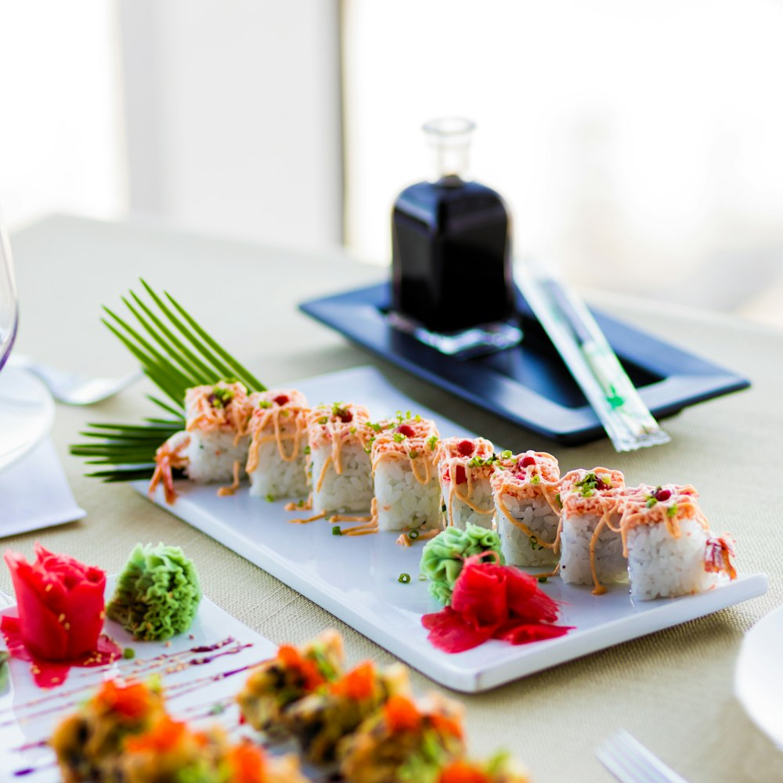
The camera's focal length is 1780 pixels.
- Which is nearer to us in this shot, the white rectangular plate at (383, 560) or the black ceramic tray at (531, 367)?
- It looks like the white rectangular plate is nearer.
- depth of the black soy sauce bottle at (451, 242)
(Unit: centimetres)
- Roughly 89.3 cm.
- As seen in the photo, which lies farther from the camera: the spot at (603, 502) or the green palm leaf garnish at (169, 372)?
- I think the green palm leaf garnish at (169, 372).
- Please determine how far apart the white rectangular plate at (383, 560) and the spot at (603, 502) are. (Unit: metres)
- Best guess: 0.094 m.
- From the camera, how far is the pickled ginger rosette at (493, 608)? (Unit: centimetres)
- 65.2 cm from the camera.
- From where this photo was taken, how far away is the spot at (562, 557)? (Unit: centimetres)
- The depth is 68.8 cm.
